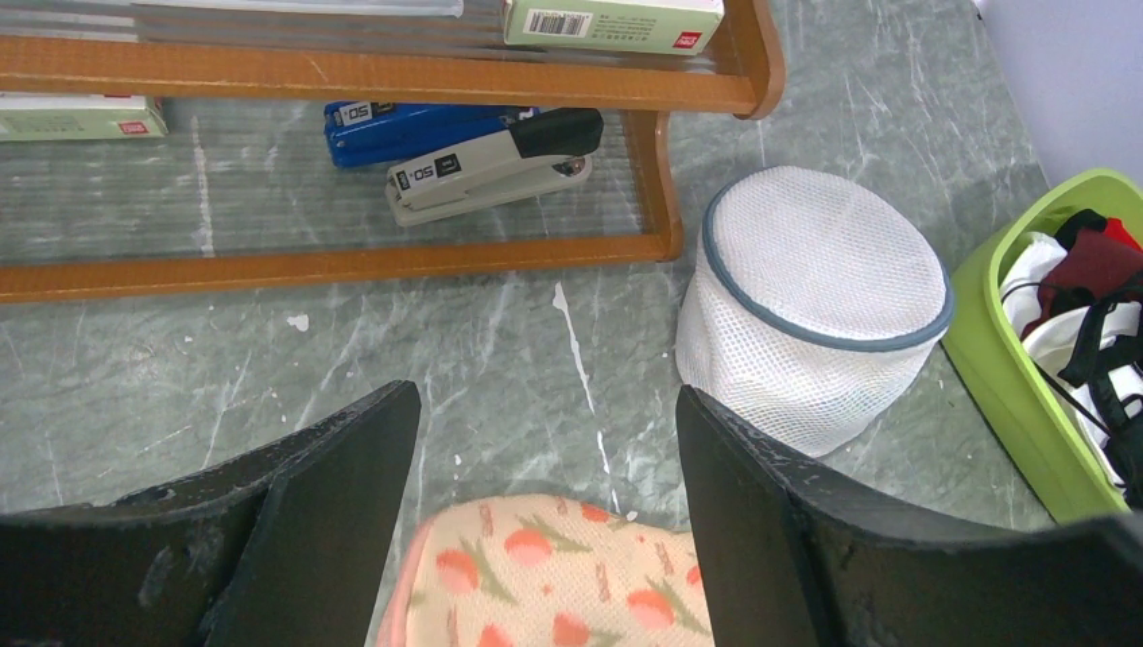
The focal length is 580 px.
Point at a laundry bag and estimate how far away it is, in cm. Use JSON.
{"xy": [816, 317], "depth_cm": 33.3}
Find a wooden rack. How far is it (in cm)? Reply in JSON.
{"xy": [732, 80], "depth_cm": 32.4}
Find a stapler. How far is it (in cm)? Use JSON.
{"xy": [522, 162], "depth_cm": 38.4}
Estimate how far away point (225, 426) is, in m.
0.348
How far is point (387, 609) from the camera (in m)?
0.337
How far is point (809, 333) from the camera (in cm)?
32.9
